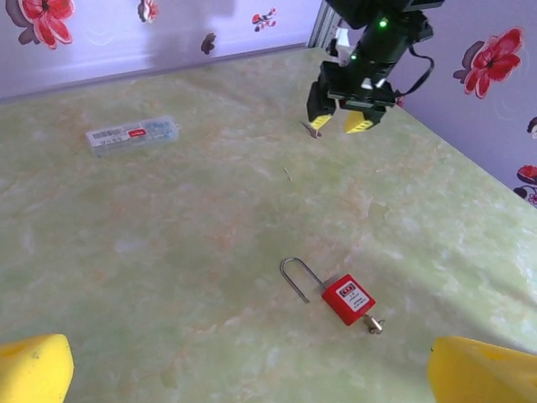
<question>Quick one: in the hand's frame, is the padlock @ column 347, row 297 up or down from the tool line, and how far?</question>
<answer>0.199m down</answer>
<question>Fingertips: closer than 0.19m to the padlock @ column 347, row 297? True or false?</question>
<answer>false</answer>
